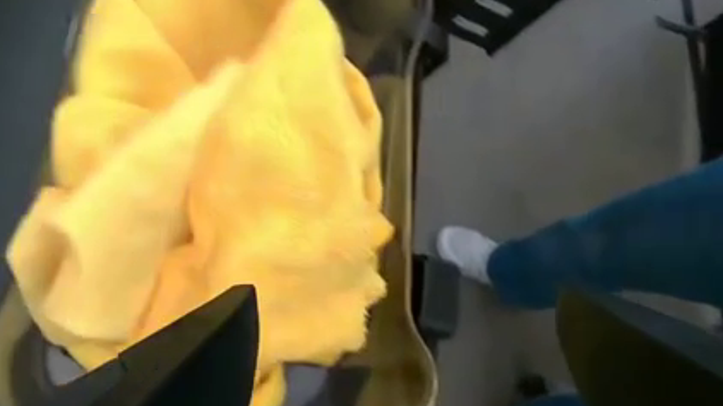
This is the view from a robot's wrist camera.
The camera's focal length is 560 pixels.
Query: Determine if the end effector, advanced 4.4 inches along its pointing direction, would still be short of the near-edge basket seen at <400, 161>. Reply YES or NO.
Result: YES
Query: Does the direction the gripper faces take it within 0.6 inches of the near-edge basket seen at <400, 161>? Reply YES or NO.
Result: NO
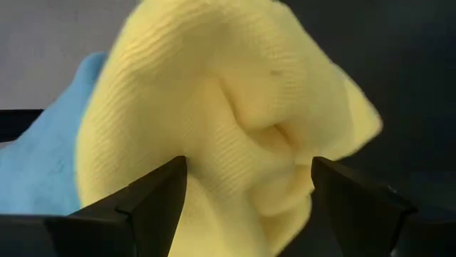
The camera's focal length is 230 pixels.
Query: Does the direction the gripper faces take it within 2 inches of the yellow towel seen at <235, 122>? Reply YES or NO.
Result: YES
